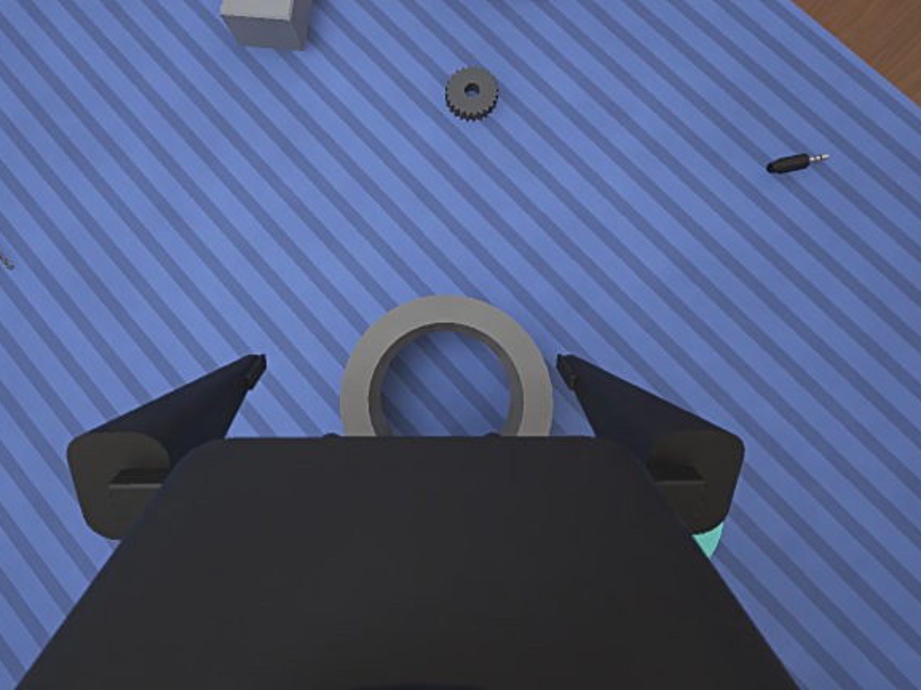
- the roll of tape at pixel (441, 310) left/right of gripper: right
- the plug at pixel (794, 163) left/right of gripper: right
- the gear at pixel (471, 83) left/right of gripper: right
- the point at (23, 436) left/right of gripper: left
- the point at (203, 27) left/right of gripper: left
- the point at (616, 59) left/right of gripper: right
